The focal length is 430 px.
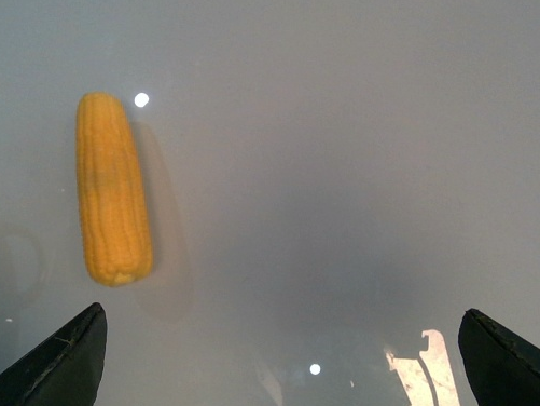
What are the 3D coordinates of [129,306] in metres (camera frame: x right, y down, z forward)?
(-0.113, 0.083, 0.336)

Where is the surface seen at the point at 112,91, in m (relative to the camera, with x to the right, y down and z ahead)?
(-0.142, -0.101, 0.385)

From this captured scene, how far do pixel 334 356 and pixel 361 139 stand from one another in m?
0.165

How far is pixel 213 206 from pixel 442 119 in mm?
188

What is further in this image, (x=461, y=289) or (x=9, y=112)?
(x=9, y=112)

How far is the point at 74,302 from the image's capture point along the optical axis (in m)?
0.345

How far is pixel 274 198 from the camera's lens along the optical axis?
1.114 ft

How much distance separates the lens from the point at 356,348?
0.308 meters

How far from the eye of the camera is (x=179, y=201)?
1.145ft

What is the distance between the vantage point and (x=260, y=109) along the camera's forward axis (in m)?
0.358

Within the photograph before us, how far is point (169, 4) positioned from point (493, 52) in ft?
0.906

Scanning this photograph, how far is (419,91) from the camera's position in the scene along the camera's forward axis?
1.122 feet

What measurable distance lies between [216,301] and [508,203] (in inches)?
8.90

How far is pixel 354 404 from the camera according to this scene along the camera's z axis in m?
0.299

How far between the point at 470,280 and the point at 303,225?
12.5 centimetres

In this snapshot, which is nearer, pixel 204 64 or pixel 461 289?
pixel 461 289

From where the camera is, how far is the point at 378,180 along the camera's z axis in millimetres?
332

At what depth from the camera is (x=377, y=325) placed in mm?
309

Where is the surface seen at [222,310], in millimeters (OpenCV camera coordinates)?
(-37, 83, 326)

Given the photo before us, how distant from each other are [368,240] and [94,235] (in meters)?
0.199
